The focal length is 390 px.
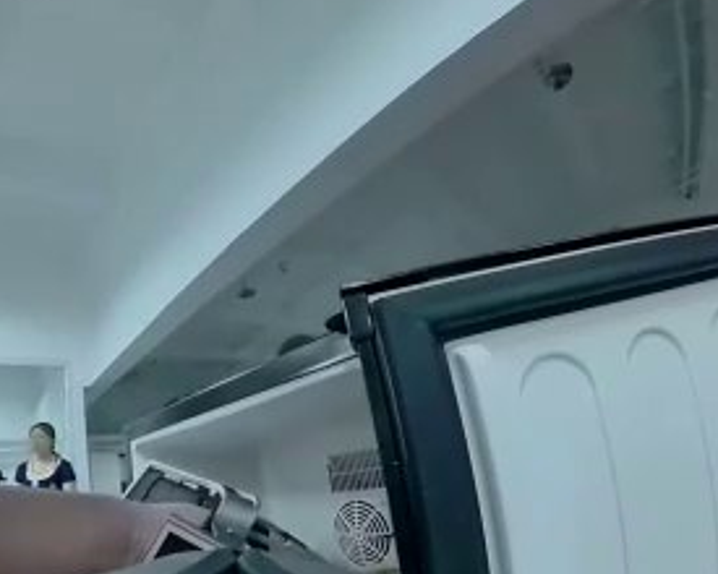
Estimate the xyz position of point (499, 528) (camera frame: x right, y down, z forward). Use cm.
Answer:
(6.2, 9.3, 14.3)

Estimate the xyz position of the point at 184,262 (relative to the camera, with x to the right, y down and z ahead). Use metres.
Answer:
(-0.928, -0.159, 2.001)

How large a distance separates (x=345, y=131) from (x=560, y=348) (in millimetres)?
1313

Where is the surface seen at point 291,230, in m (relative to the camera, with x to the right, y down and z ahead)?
(-0.286, -0.249, 1.721)

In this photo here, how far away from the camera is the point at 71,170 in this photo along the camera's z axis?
2624 millimetres

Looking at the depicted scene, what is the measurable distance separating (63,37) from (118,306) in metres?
1.929

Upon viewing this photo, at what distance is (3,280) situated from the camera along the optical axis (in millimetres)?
2710

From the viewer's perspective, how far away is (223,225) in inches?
70.21

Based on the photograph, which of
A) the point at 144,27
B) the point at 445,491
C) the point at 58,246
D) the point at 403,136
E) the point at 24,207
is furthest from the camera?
the point at 58,246

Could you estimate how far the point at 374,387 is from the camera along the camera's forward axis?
0.586ft

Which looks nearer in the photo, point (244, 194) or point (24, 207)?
point (244, 194)

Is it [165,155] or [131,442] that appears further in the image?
[165,155]

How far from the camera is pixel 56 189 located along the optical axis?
2.668 metres

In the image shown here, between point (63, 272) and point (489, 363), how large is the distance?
4.162 m

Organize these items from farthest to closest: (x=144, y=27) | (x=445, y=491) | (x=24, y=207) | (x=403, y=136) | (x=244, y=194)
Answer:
1. (x=24, y=207)
2. (x=144, y=27)
3. (x=244, y=194)
4. (x=403, y=136)
5. (x=445, y=491)

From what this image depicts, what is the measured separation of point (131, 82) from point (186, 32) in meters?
0.514

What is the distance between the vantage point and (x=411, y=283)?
0.625 ft

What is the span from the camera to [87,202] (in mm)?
2925

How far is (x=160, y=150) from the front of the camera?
239.9 cm

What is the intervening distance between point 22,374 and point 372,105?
3.646 m

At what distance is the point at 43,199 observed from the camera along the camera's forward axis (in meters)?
2.678

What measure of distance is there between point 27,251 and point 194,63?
2473 mm

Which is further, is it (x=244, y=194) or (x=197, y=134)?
(x=197, y=134)
